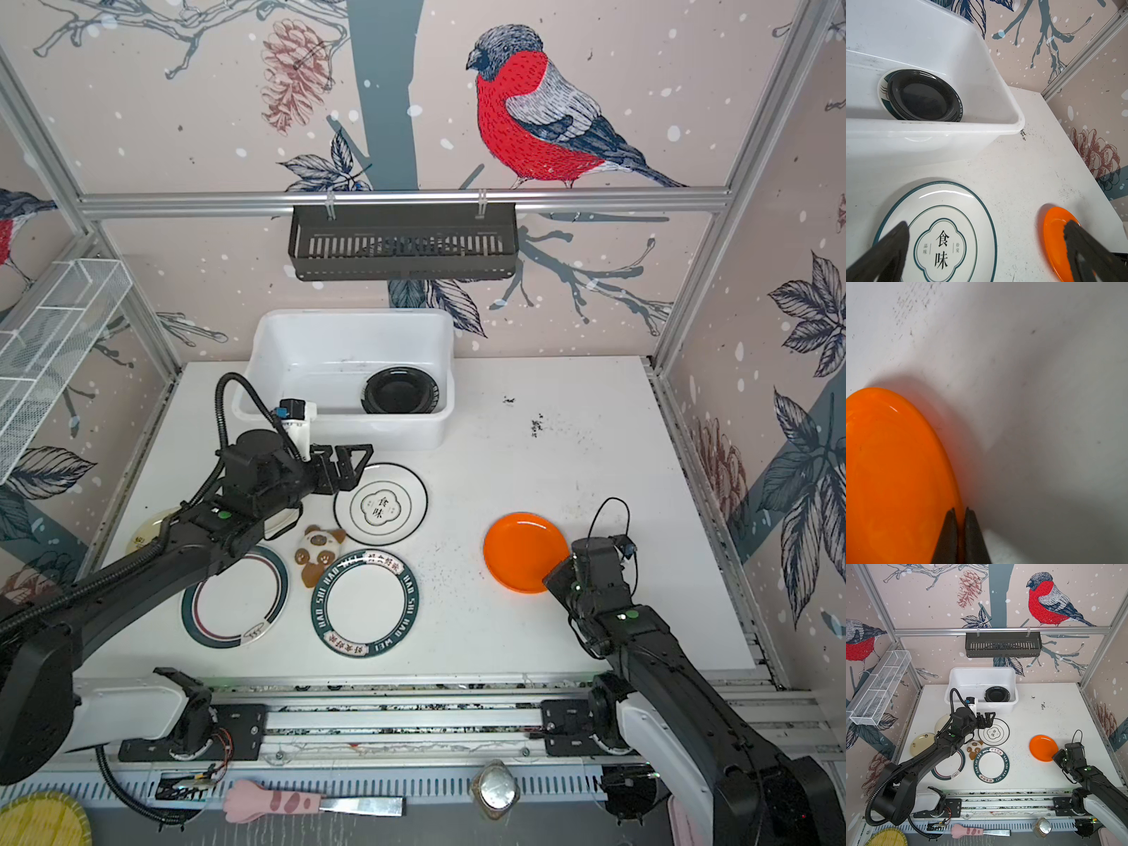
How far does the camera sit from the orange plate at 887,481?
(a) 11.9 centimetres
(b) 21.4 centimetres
a
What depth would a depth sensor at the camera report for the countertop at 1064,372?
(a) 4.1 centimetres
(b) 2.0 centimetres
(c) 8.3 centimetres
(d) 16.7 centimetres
c
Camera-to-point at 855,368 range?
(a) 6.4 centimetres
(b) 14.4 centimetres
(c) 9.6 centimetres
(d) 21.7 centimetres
b
